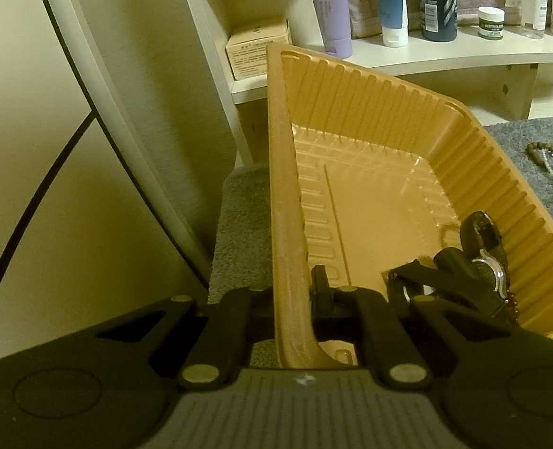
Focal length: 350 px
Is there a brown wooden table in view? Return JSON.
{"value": false}
At which pixel can you see an orange plastic tray, and how far away, in cm? Return JSON.
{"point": [362, 113], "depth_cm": 28.5}
How far does point [401, 33] lie from the point of view of this shot? Measure in cm. Return JSON.
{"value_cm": 29.5}
What's the straight distance from point [35, 131] over to point [51, 275]? Measure in cm. Return JSON.
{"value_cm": 13.3}
Do you have the cream shelf in sight? Return JSON.
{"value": true}
